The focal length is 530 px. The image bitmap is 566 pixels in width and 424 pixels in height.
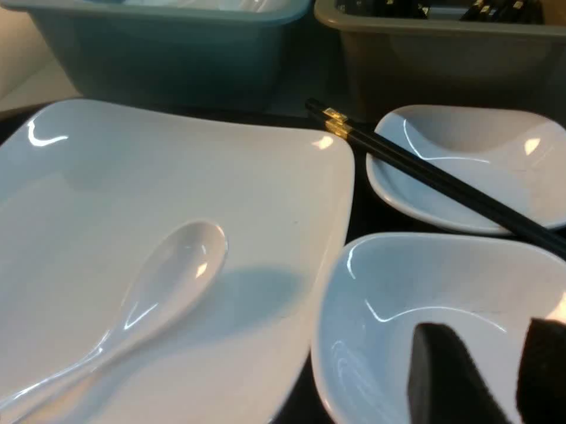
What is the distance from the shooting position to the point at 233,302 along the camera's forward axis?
0.277m

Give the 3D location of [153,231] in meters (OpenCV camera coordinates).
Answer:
(-0.077, 0.012, 0.321)

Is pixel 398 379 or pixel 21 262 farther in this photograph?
pixel 21 262

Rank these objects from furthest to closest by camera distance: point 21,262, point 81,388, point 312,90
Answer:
point 312,90
point 21,262
point 81,388

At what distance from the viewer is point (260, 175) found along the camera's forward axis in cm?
35.5

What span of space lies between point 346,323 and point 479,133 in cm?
18.6

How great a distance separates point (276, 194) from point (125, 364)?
0.463ft

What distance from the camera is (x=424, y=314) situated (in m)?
0.269

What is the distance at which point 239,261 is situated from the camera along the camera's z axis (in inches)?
11.81

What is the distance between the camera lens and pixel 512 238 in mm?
291

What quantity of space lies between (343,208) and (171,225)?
0.104 meters

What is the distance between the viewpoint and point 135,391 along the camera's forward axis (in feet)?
0.786

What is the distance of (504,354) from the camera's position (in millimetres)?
251

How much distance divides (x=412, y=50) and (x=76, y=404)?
0.281 meters

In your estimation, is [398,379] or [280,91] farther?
[280,91]

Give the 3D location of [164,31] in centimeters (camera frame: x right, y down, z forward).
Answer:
(-7.8, -11.9, 35.7)

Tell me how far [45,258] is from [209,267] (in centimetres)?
10.2

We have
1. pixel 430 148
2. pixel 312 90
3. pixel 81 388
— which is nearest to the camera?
pixel 81 388

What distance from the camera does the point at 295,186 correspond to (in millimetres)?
344

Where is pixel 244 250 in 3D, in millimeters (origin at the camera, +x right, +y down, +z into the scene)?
(-22, 22, 307)

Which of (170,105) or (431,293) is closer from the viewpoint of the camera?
(431,293)

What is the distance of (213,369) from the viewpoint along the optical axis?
247 millimetres

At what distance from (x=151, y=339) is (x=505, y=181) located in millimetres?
240
